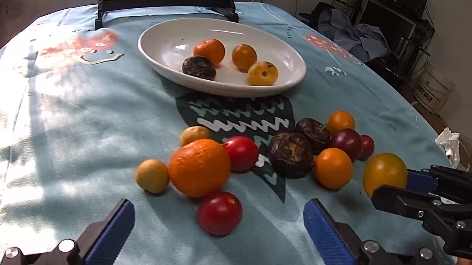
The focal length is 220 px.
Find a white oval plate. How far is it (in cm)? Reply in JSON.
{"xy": [167, 44], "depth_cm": 34.3}
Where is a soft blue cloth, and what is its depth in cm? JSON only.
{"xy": [47, 139], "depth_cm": 17.5}
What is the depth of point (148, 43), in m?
0.304
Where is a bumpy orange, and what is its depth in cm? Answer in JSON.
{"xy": [199, 167], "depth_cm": 14.5}
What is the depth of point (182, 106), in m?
0.230
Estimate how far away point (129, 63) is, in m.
0.290
